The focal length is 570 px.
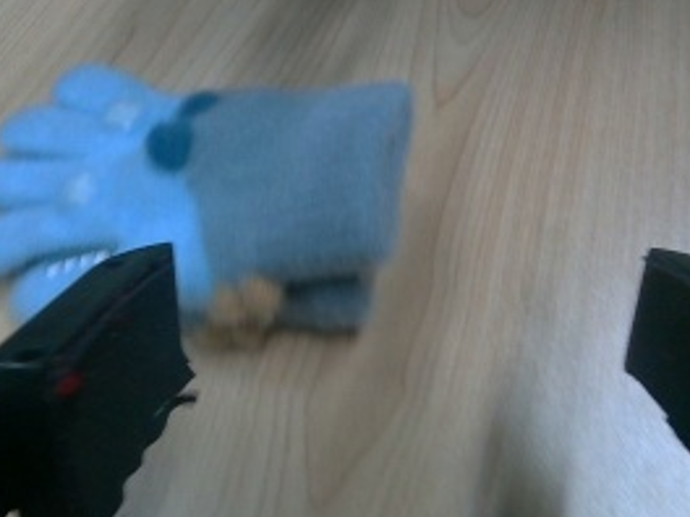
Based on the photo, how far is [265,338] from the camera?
0.501 ft

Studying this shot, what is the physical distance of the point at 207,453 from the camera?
0.139m

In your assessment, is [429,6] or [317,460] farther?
[429,6]

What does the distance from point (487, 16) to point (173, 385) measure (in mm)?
178

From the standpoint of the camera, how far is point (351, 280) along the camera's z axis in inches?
5.56

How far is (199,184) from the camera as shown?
149 mm

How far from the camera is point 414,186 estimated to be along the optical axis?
0.173m

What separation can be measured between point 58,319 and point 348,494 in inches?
3.24

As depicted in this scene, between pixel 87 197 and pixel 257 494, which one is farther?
pixel 87 197

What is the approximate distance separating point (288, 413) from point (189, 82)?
0.428 ft

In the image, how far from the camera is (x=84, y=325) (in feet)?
0.238

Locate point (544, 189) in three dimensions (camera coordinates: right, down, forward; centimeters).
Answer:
(5.9, -2.0, 16.7)

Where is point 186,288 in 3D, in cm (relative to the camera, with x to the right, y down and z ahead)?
(-4.0, 0.8, 14.3)

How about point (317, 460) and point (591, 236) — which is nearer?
point (317, 460)

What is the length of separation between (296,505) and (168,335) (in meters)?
0.061

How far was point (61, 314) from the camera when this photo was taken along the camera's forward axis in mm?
75

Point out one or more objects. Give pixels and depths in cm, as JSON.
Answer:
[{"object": "gloves", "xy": [192, 202], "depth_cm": 14.8}]

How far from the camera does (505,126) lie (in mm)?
180
